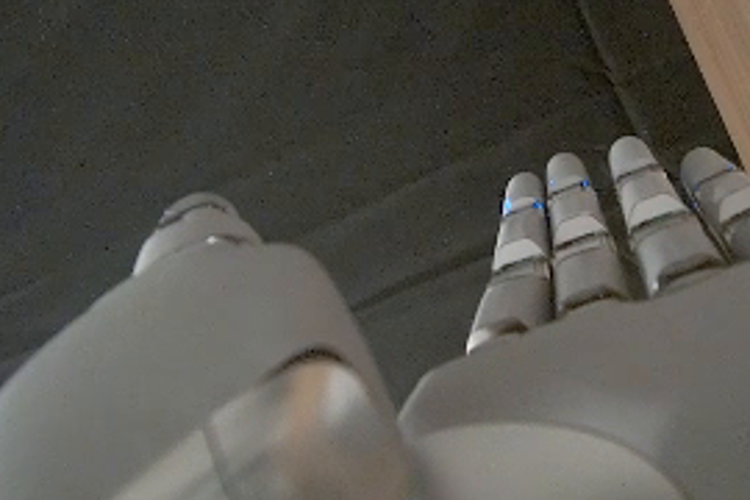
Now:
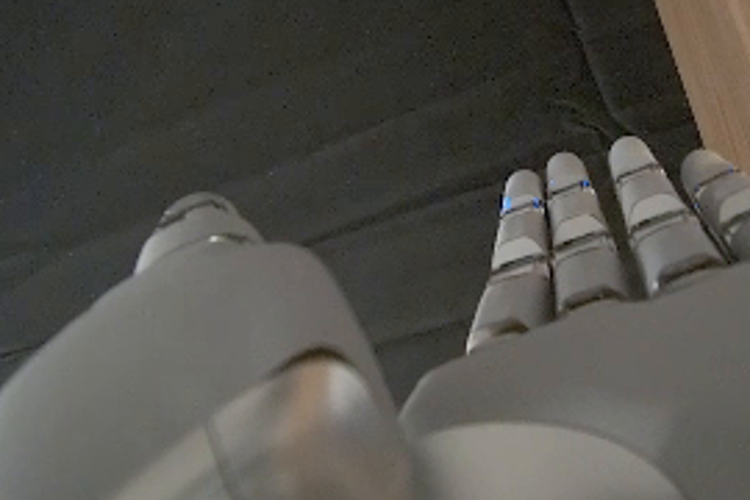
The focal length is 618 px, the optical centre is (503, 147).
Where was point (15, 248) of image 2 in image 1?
[43, 336]
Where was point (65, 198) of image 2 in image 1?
[92, 281]
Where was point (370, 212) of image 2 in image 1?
[408, 275]
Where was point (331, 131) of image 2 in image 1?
[362, 194]
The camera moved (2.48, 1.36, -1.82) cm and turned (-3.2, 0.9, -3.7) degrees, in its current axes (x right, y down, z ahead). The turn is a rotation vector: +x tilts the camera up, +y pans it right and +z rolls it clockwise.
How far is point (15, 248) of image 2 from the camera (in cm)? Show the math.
In image 1: (43, 336)
Lens distortion: small, but non-square pixels can throw off triangulation
Depth ≈ 64.1 cm
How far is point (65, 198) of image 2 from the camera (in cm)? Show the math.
In image 1: (92, 281)
Lens distortion: small, but non-square pixels can throw off triangulation
Depth ≈ 65.1 cm
